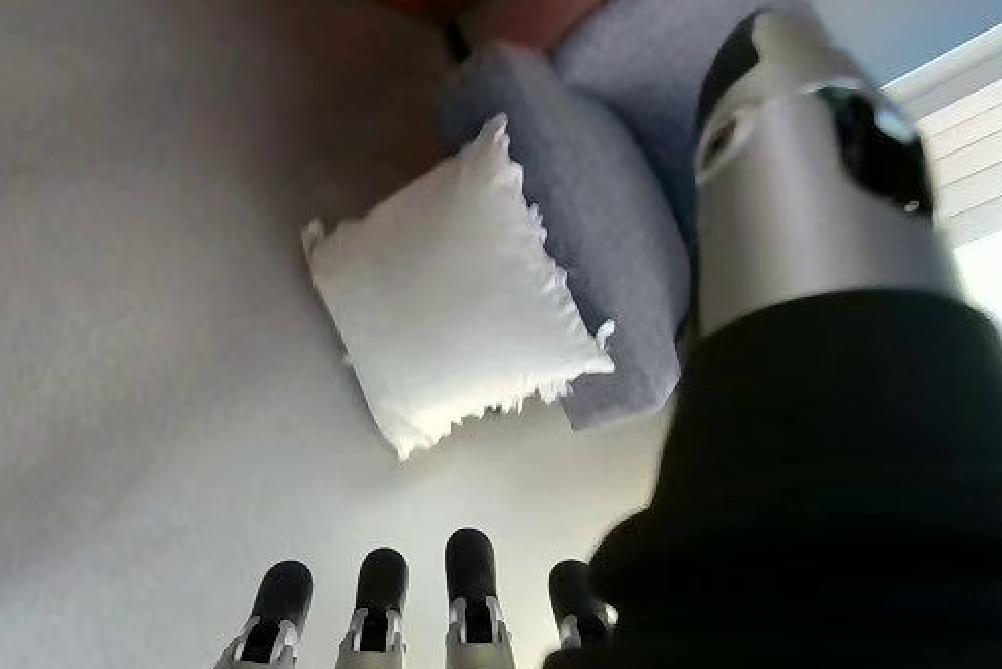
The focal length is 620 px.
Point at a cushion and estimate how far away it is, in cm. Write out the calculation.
Pixel: (458, 322)
Edge pixels: (404, 190), (500, 407)
Size in pixels = √((500 − 404)² + (407 − 190)²) = 237 px
Physical size ≈ 35.7 cm
Distance from the camera = focal length × physical size ÷ size in pixels = 620 × 35.7 ÷ 237 = 93.4 cm
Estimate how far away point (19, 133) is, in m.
0.756
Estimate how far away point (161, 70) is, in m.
0.946
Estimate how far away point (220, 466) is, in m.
0.830
